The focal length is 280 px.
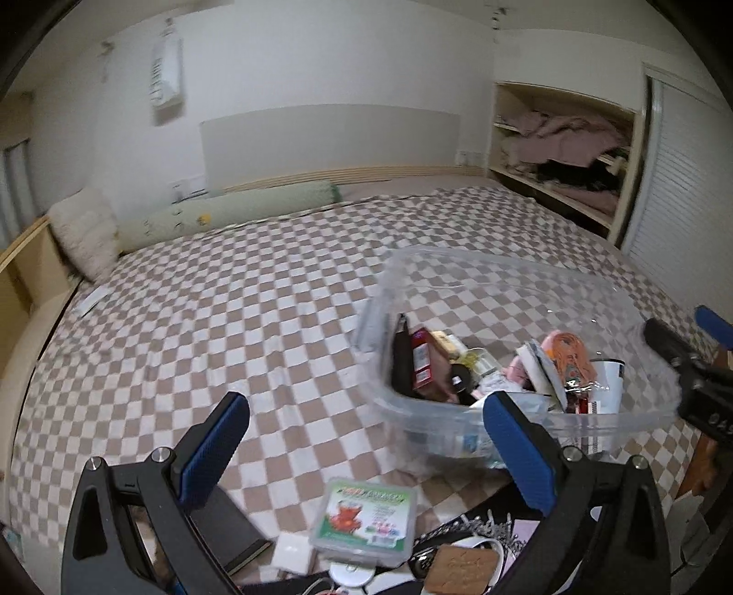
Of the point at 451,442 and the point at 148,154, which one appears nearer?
the point at 451,442

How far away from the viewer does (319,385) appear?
43.6cm

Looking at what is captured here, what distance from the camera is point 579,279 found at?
0.329 meters

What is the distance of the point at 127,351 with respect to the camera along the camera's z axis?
453 millimetres

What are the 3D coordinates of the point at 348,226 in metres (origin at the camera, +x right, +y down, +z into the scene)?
(-0.048, -0.279, 0.869)

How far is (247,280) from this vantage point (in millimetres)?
651

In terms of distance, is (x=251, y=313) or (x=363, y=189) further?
(x=363, y=189)

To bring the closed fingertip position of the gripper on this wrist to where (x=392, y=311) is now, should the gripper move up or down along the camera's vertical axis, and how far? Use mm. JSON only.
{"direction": "up", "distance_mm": 38}

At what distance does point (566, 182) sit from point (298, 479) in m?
1.504

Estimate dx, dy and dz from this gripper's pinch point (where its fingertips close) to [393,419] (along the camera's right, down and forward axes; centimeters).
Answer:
(2.2, 4.2, 6.2)

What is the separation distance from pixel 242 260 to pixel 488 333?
65.0 cm

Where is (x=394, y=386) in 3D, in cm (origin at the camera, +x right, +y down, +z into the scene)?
(3.4, 7.9, 29.7)

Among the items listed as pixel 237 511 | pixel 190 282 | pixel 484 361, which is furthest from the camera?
pixel 190 282

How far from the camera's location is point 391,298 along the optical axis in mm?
311

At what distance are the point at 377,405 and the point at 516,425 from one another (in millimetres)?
125

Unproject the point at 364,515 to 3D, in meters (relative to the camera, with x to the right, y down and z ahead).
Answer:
(0.002, 0.199, 0.227)

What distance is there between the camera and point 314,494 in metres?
0.302

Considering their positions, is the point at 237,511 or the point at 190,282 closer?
the point at 237,511

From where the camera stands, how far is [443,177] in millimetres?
1239

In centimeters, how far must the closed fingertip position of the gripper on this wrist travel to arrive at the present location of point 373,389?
7.7

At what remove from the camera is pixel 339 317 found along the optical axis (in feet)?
1.811

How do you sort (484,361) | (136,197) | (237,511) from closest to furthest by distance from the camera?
(237,511) < (484,361) < (136,197)

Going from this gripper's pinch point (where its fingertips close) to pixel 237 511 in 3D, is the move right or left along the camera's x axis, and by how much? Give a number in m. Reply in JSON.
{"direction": "left", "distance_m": 0.144}

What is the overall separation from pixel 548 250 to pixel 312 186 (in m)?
0.885

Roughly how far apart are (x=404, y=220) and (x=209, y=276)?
628mm

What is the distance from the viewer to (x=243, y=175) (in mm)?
938

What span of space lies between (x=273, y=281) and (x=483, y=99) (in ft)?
4.507
